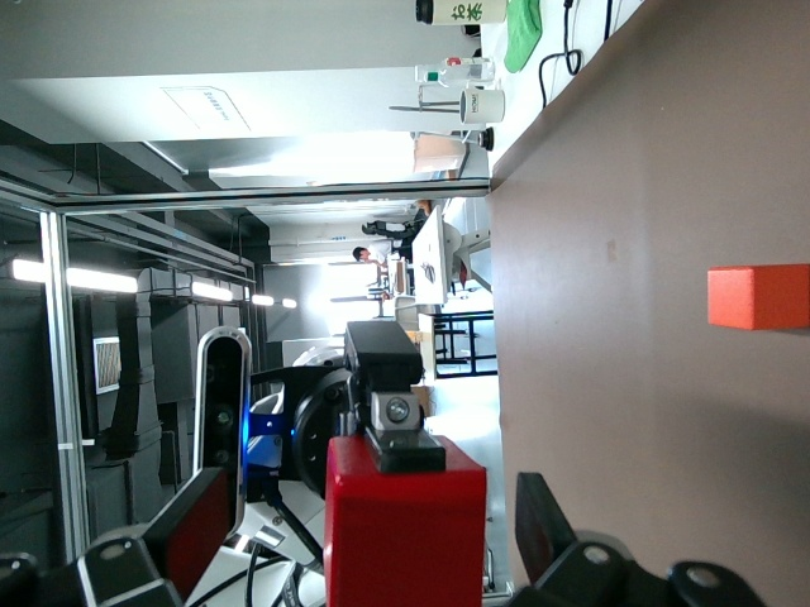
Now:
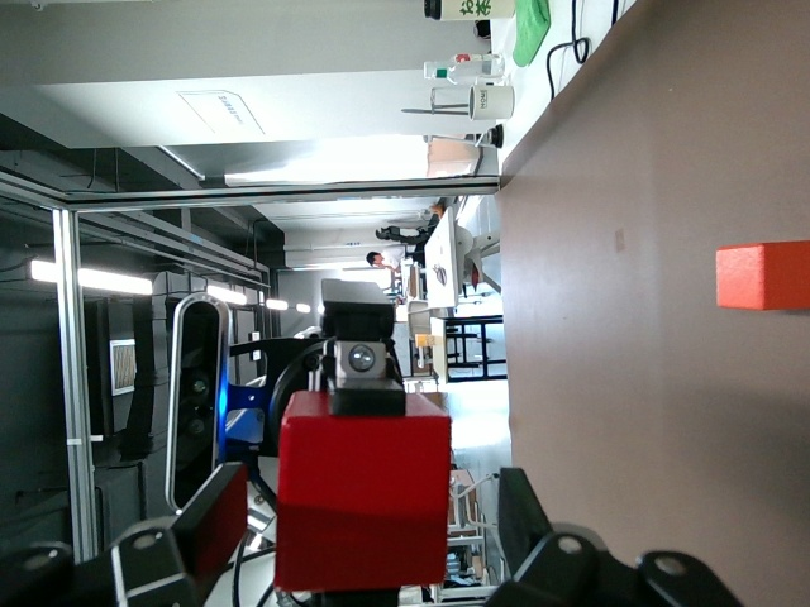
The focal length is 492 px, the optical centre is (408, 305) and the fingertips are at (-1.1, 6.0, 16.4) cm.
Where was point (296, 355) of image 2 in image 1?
[315, 385]
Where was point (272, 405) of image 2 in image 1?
[295, 436]
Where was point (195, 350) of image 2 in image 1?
[218, 383]
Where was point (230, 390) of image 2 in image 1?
[251, 419]
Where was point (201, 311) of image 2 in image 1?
[226, 347]
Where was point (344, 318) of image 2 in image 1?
[377, 368]
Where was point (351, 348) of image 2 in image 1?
[388, 401]
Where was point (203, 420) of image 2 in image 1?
[228, 451]
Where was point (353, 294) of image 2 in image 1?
[382, 343]
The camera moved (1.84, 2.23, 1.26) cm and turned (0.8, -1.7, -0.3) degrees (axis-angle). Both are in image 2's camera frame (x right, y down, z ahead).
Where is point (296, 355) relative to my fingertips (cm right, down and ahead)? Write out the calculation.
Same point in image 1: (315, 385)
Lens distortion: small
Corrected for the turn = (315, 385) rotated by (-0.8, 1.7, 0.3) degrees = (329, 391)
Disparity in y = 391 - 355 = 36 px
Pixels from centre = 391 - 305 = 86 px
Depth = (focal length * move down - pixels from centre * move ahead) / disparity = (492 * 2.23 - 86 * 1.26) / 36 = (1097.16 - 108.36) / 36 = 988.8 / 36 = 27.5 cm
Right of the camera = (x - centre x) * depth / focal length = (296 - 408) * 27.5 / 492 = -6.3 cm
Down from the camera = (y - centre y) * depth / focal length = (355 - 305) * 27.5 / 492 = 2.8 cm
Offset = (right, down, depth) - fingertips = (-6.3, 2.8, 27.5) - (-1.1, 6.0, 16.4) = (-5.2, -3.2, 11.1) cm
Would the fingertips close on that exact spot? no
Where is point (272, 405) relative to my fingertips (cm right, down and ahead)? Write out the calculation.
Same point in image 1: (295, 436)
Lens distortion: small
Corrected for the turn = (295, 436) rotated by (-0.8, 1.7, 0.3) degrees = (309, 442)
Disparity in x = 309 - 272 = 37 px
Pixels from centre = 309 - 408 = -99 px
Depth = (focal length * move right - pixels from centre * move ahead) / disparity = (492 * 1.84 - (-99) * 1.26) / 37 = (905.28 - (-124.74)) / 37 = 1030.02 / 37 = 27.8 cm
Right of the camera = (x - centre x) * depth / focal length = (272 - 408) * 27.8 / 492 = -7.7 cm
Down from the camera = (y - centre y) * depth / focal length = (405 - 305) * 27.8 / 492 = 5.7 cm
Offset = (right, down, depth) - fingertips = (-7.7, 5.7, 27.8) - (-1.1, 6.0, 16.4) = (-6.6, -0.3, 11.4) cm
Would the fingertips close on that exact spot? no
